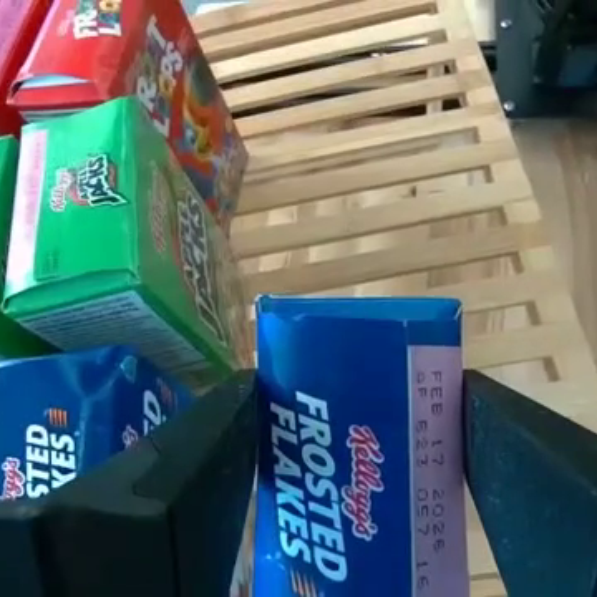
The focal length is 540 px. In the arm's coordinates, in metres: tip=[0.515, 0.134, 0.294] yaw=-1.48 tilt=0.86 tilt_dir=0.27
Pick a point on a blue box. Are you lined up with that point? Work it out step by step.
Blue box: pixel (58, 407)
Spot straight below the gripper: (365, 397)
Offset right in the image ≈ -0.073 m
Offset up in the image ≈ 0.003 m
Image right, in the arm's axes = (cos(yaw), sin(yaw)) = (cos(-1.48), sin(-1.48)) = (0.091, -0.996)
Image up, in the arm's axes = (-sin(yaw), cos(yaw)) = (0.996, 0.091)
Move = offset right × image right + offset up × image up = -0.073 × (0.091, -0.996) + 0.003 × (0.996, 0.091) = (-0.004, 0.073) m
New position = tip + move = (0.515, 0.134) + (-0.004, 0.073) = (0.511, 0.207) m
Length of the move = √((-0.004)² + 0.073²) = 0.073 m
Lined up (within 0.02 m)? 0.073 ≥ 0.02, so no
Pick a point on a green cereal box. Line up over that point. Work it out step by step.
Green cereal box: pixel (121, 274)
Spot straight below the gripper: (365, 397)
Offset right in the image ≈ -0.066 m
Offset up in the image ≈ 0.041 m
Image right, in the arm's axes = (cos(yaw), sin(yaw)) = (cos(-1.48), sin(-1.48)) = (0.091, -0.996)
Image up, in the arm's axes = (-sin(yaw), cos(yaw)) = (0.996, 0.091)
Move = offset right × image right + offset up × image up = -0.066 × (0.091, -0.996) + 0.041 × (0.996, 0.091) = (0.035, 0.069) m
New position = tip + move = (0.515, 0.134) + (0.035, 0.069) = (0.550, 0.203) m
Length of the move = √(0.035² + 0.069²) = 0.077 m
Already lined up (within 0.02 m)? 0.077 ≥ 0.02, so no
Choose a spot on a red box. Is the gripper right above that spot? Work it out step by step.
Red box: pixel (118, 48)
Spot straight below the gripper: (365, 397)
Offset right in the image ≈ -0.081 m
Offset up in the image ≈ 0.133 m
Image right, in the arm's axes = (cos(yaw), sin(yaw)) = (cos(-1.48), sin(-1.48)) = (0.091, -0.996)
Image up, in the arm's axes = (-sin(yaw), cos(yaw)) = (0.996, 0.091)
Move = offset right × image right + offset up × image up = -0.081 × (0.091, -0.996) + 0.133 × (0.996, 0.091) = (0.125, 0.093) m
New position = tip + move = (0.515, 0.134) + (0.125, 0.093) = (0.640, 0.227) m
Length of the move = √(0.125² + 0.093²) = 0.156 m
Lined up (within 0.02 m)? 0.156 ≥ 0.02, so no
